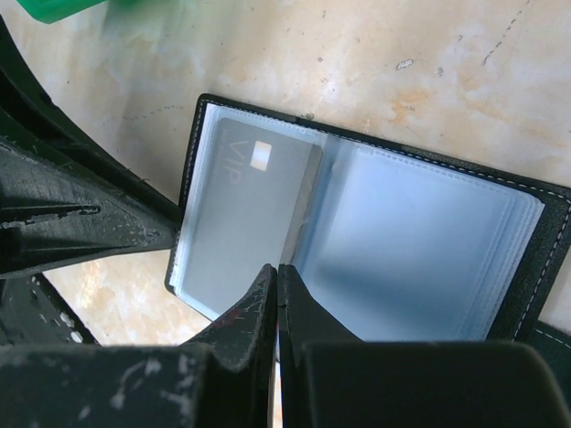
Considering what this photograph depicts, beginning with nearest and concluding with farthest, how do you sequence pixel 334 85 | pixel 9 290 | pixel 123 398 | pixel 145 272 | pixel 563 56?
pixel 123 398, pixel 563 56, pixel 334 85, pixel 145 272, pixel 9 290

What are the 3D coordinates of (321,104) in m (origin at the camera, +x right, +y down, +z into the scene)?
(0.015, -0.044, 0.160)

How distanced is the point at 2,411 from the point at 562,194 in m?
0.134

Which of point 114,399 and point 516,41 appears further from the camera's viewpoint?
point 516,41

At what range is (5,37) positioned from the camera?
0.171 meters

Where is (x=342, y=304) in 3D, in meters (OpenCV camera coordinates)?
(0.022, 0.034, 0.149)

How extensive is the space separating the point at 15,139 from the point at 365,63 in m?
0.134

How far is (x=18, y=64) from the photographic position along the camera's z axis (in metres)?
0.174

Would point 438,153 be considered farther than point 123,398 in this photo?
Yes

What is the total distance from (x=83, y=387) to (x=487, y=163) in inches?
5.13

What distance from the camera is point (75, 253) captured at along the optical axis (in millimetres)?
177

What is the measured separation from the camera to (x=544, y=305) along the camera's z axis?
121mm

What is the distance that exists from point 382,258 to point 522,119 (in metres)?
0.063

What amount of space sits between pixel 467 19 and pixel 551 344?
0.107 metres

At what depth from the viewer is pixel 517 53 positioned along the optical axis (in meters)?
0.122

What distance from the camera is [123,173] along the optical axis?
7.25 inches

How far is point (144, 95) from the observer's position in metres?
0.218

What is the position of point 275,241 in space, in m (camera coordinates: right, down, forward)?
(-0.004, 0.011, 0.163)

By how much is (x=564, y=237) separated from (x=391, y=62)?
0.266 feet

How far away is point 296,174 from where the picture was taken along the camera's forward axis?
156mm

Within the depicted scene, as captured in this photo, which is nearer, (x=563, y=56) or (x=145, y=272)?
(x=563, y=56)

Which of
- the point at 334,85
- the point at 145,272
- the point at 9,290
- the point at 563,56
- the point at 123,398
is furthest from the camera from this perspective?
the point at 9,290

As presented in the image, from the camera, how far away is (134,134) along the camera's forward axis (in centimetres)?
22.4
